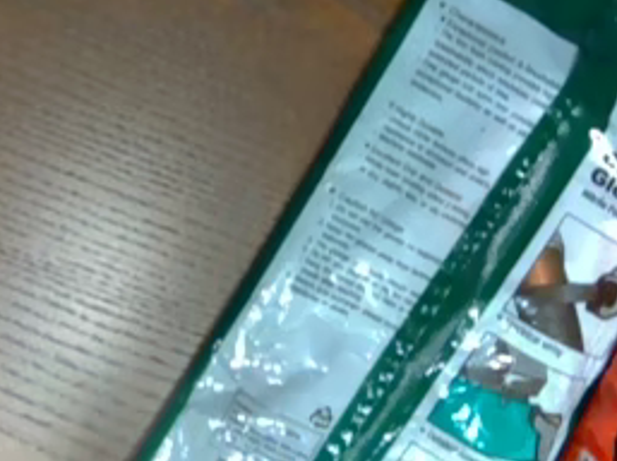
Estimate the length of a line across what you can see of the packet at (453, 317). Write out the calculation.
Physical size: about 11.8 cm
Opposite edges: (289, 207), (574, 398)
Apparent size = sqrt((574 - 289)^2 + (398 - 207)^2) = 343 px
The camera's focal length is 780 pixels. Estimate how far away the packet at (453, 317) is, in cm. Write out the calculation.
Distance = focal length * physical size / apparent size = 780 * 11.8 / 343 = 26.8 cm
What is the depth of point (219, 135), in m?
0.261
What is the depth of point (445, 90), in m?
0.249
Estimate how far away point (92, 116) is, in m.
0.258
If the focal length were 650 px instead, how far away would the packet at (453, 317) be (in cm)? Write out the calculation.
Distance = focal length * physical size / apparent size = 650 * 11.8 / 343 = 22.4 cm
